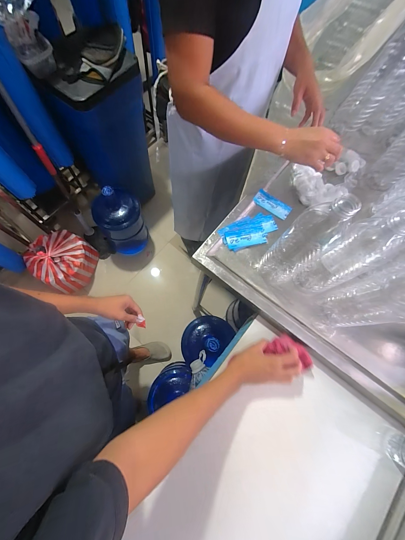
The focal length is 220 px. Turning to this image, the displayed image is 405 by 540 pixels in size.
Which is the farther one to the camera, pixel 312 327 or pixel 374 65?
pixel 374 65

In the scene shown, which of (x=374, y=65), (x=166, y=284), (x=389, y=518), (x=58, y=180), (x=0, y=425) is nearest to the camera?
(x=0, y=425)

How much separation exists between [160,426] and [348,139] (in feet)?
3.016

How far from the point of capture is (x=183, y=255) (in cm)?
147.5

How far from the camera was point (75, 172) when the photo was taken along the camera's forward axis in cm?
148.6

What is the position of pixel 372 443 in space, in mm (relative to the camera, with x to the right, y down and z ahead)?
(391, 407, 530)

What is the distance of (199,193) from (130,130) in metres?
0.472

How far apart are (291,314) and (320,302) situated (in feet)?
0.240

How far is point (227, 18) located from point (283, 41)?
6.11 inches

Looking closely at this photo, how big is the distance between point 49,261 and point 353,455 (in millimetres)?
1441

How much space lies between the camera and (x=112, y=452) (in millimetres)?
270

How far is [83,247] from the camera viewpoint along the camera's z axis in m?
1.237

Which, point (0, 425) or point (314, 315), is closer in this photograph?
point (0, 425)

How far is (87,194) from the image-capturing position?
1595 millimetres

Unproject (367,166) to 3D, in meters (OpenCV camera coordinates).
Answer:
(0.465, -0.292, 0.685)

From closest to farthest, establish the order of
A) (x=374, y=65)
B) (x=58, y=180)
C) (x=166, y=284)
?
(x=374, y=65)
(x=58, y=180)
(x=166, y=284)

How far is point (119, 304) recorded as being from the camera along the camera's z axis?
53.1cm

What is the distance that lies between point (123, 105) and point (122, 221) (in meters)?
0.493

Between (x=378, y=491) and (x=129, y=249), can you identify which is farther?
(x=129, y=249)

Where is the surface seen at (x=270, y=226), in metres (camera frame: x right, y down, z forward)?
(0.171, -0.112, 0.597)

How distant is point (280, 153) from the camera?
0.543 meters

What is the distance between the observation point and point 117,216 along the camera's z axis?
1.121 metres

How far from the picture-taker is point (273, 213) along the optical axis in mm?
612
